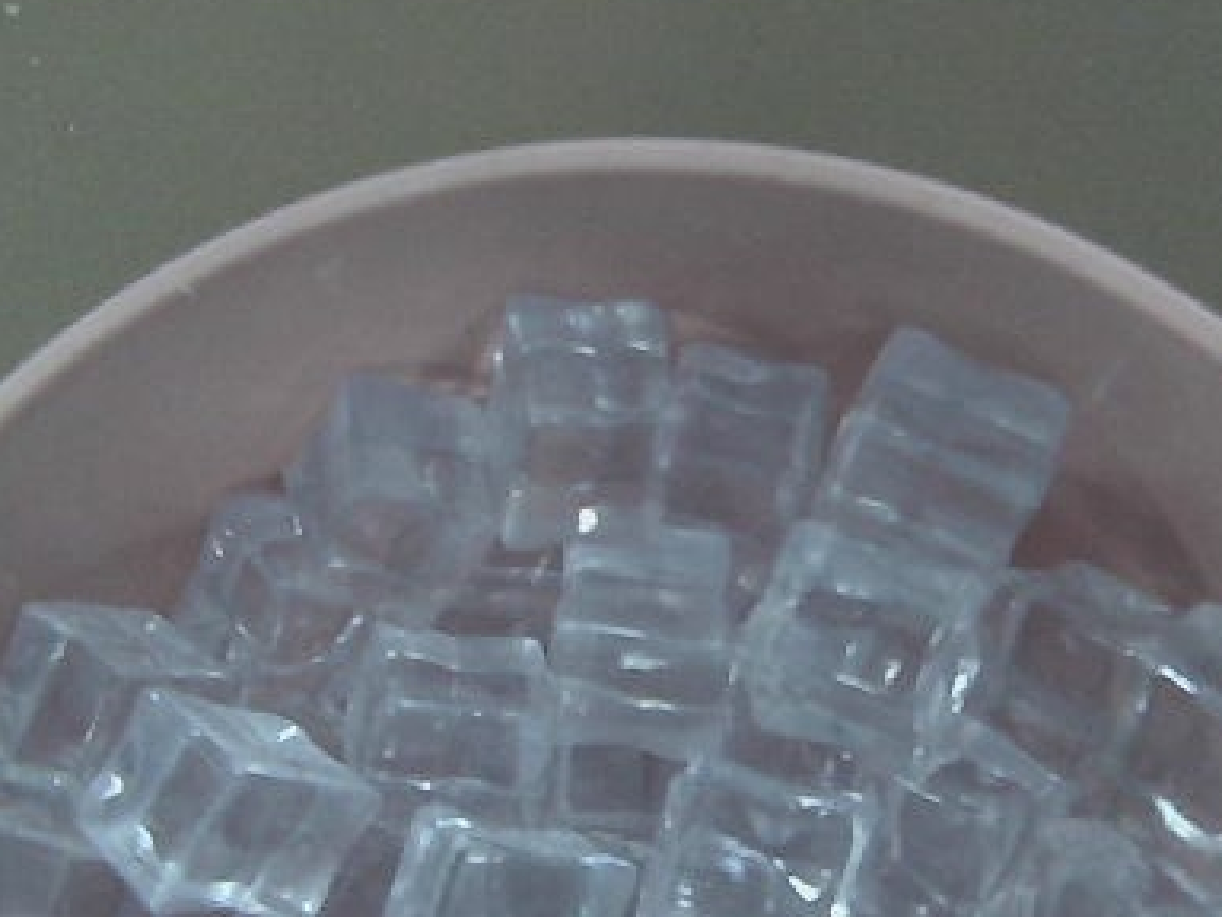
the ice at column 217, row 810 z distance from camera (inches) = 7.1
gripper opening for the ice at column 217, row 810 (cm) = 3.0
